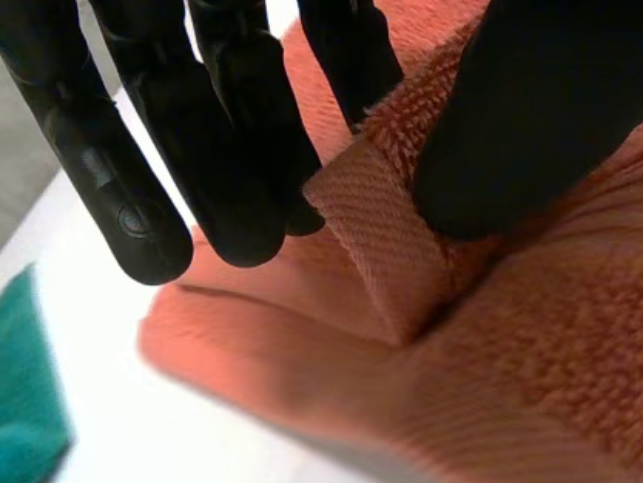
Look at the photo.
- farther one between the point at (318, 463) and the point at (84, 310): point at (84, 310)
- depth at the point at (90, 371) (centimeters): 27
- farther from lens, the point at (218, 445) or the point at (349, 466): point at (218, 445)
